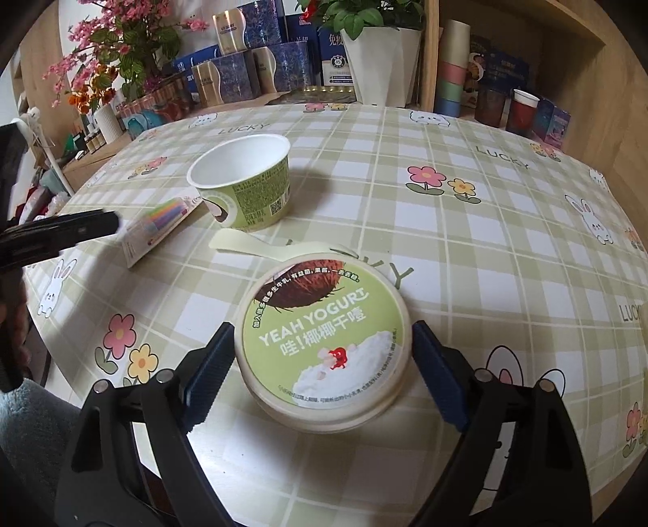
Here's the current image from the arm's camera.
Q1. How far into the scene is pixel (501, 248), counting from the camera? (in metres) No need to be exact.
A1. Approx. 0.17 metres.

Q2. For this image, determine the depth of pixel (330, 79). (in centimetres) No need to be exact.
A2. Approx. 61 centimetres.

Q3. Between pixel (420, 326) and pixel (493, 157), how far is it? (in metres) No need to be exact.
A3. Approx. 0.30 metres.

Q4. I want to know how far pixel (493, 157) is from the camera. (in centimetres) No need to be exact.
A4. Approx. 27 centimetres.

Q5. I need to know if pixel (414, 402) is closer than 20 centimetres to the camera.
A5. Yes.

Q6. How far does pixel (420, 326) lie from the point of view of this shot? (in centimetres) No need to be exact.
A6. Approx. 11 centimetres.

